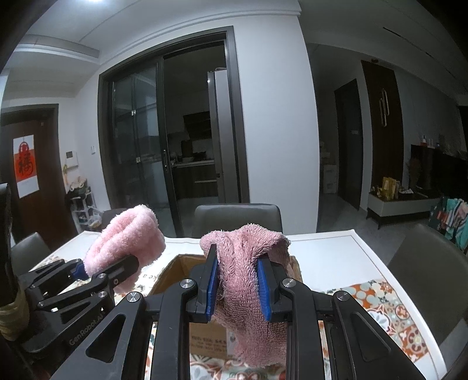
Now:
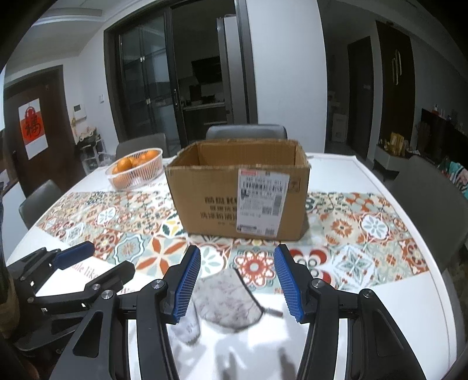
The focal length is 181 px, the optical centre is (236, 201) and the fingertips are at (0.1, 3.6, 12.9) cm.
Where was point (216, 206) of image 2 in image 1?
[204, 343]
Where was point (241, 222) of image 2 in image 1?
[232, 353]
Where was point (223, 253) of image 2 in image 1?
[214, 375]
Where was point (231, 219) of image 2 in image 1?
[221, 351]
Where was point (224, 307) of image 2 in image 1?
out of view
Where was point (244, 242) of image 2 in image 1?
[236, 363]
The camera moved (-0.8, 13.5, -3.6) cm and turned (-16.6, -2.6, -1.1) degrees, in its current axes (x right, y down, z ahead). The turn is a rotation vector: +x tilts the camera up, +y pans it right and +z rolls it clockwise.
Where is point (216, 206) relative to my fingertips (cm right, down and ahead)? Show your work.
Same point in image 1: (204, 343)
Lens distortion: too large to triangulate
Depth ~ 29.8 cm
Right of the camera = (x - centre x) * depth / focal length = (216 - 236) * 29.8 / 181 = -3.3 cm
Down from the camera = (y - centre y) * depth / focal length = (206 - 201) * 29.8 / 181 = 0.8 cm
From the fingertips = (right, down, depth) - fingertips = (-3.3, 0.8, 29.8) - (0.1, 3.6, 12.9) = (-3.4, -2.8, 16.9) cm
Between the fingers? no
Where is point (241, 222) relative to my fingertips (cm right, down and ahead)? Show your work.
Same point in image 1: (232, 353)
Lens distortion: too large to triangulate
Depth ~ 30.8 cm
Right of the camera = (x - centre x) * depth / focal length = (241 - 236) * 30.8 / 181 = 0.9 cm
Down from the camera = (y - centre y) * depth / focal length = (222 - 201) * 30.8 / 181 = 3.6 cm
From the fingertips = (right, down, depth) - fingertips = (0.9, 3.6, 30.8) - (0.1, 3.6, 12.9) = (0.8, 0.0, 17.9) cm
Between the fingers? no
